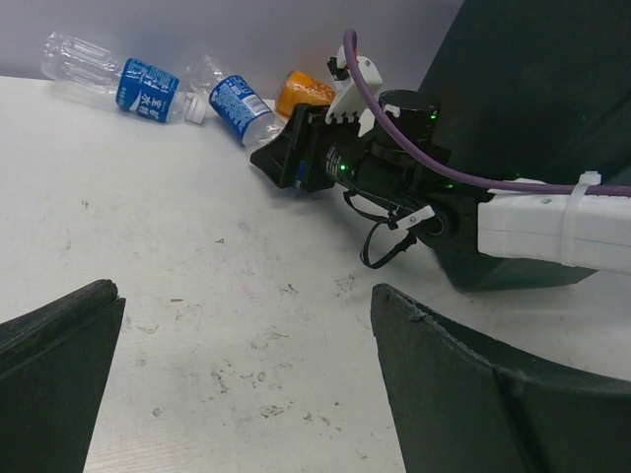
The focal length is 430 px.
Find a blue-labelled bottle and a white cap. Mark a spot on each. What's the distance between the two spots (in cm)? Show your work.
Blue-labelled bottle: at (148, 91), depth ≈ 55.4 cm
White cap: at (194, 115), depth ≈ 59.2 cm
Gap in the image plane ≈ 5.9 cm
Depth gap = 59.2 - 55.4 = 3.8 cm
Straight-line distance = √(gap in the image plane² + depth gap²) = √(5.9² + 3.8²) = 7.0 cm
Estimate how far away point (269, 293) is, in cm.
46.2
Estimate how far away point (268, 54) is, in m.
0.62
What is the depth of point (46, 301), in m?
0.40
